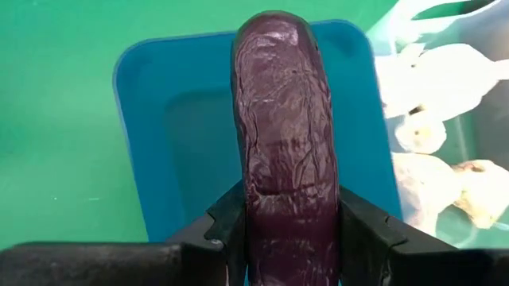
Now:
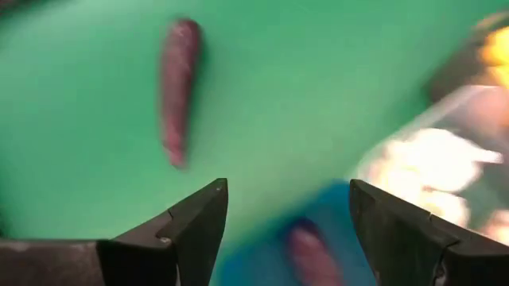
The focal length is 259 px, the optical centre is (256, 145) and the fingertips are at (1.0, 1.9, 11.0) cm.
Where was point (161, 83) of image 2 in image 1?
out of view
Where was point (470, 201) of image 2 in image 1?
[448, 131]
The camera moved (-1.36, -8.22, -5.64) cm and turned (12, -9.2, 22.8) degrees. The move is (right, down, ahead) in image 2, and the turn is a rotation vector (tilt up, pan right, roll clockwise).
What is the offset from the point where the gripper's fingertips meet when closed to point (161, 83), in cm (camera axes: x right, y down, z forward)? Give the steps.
Match in image 1: out of view, so can't triangulate
Estimated depth: about 27.9 cm
Right of the camera: about -10.4 cm
Down from the camera: about -6.7 cm
From the fingertips = (right, down, depth) - fingertips = (-10.4, -6.7, 27.9) - (1.0, 1.9, 11.0) = (-11.4, -8.6, 16.9) cm
If I closed now, would that point be between the fingertips? no
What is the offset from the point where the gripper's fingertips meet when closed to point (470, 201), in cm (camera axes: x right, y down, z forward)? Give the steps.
Match in image 1: (448, 131)
Lens distortion: small
Corrected for the turn = (448, 131) rotated by (-12, 9.2, -22.8) degrees = (502, 94)
Disparity in y = 94 - 201 = -107 px
Pixels from centre = 94 - 145 = -51 px
Depth = (focal length * move down - pixels from centre * move ahead) / disparity = (259 * (-8.22) - (-51) * (-5.64)) / (-107) = (-2128.98 - 287.64) / (-107) = -2416.62 / (-107) = 22.6 cm
Right of the camera: about 18.9 cm
Down from the camera: about 5.0 cm
From the fingertips = (right, down, depth) - fingertips = (18.9, 5.0, 22.6) - (1.0, 1.9, 11.0) = (17.9, 3.1, 11.6) cm
If I closed now, would that point be between the fingertips? no
